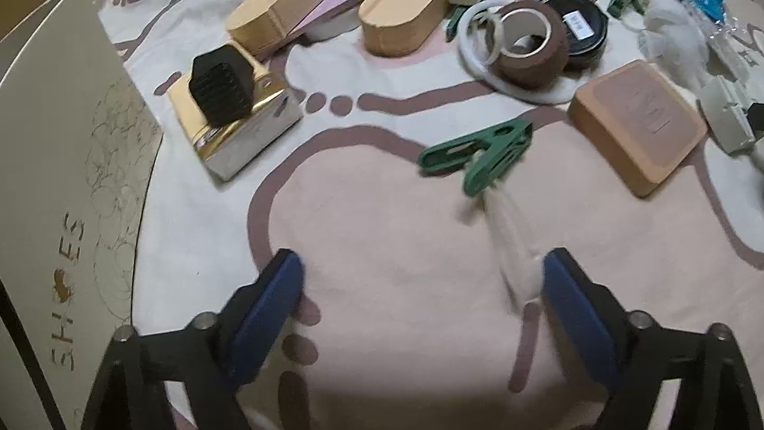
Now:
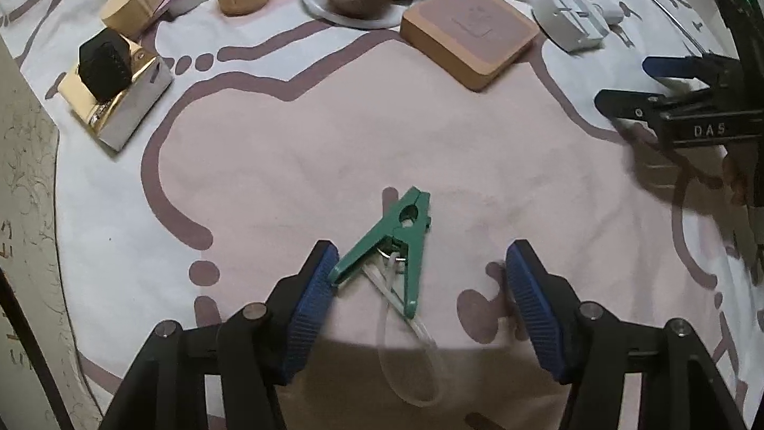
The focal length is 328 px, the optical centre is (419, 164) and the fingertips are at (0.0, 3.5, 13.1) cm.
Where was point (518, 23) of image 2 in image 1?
[687, 117]
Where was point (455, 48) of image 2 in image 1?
[628, 144]
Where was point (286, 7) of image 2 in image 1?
[441, 58]
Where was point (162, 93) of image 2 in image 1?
[287, 129]
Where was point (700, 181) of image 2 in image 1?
out of view
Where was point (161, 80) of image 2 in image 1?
[288, 115]
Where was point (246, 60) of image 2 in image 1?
[392, 114]
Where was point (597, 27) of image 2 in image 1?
[751, 123]
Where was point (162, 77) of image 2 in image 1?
[289, 112]
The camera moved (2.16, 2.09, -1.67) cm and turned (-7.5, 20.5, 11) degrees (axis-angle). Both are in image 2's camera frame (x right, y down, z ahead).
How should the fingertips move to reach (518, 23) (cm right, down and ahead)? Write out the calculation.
Match in image 1: (687, 117)
Lens distortion: too large to triangulate
Estimated depth ~ 18.7 cm
Right of the camera ~ 6.2 cm
Down from the camera ~ -9.0 cm
From the fingertips = (right, down, depth) - fingertips = (6.2, -9.0, 18.7) - (0.0, 3.5, 13.1) = (6.2, -12.5, 5.6) cm
If I closed now, would that point be between the fingertips? no
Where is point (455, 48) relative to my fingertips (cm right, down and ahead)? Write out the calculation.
Match in image 1: (628, 144)
Lens distortion: large, but it has little effect on this depth
With the camera's turn undone = (628, 144) rotated by (7.5, -20.5, -11) degrees = (482, 81)
Disparity in y = 81 - 48 = 33 px
Pixels from centre = 81 - 164 = -83 px
Depth = (focal length * move down - pixels from centre * move ahead) / disparity = (328 * 2.09 - (-83) * (-1.67)) / 33 = (685.52 - 138.61) / 33 = 546.91 / 33 = 16.6 cm
Right of the camera ~ 1.9 cm
Down from the camera ~ -6.2 cm
From the fingertips = (right, down, depth) - fingertips = (1.9, -6.2, 16.6) - (0.0, 3.5, 13.1) = (1.9, -9.7, 3.5) cm
If I closed now, would that point be between the fingertips? no
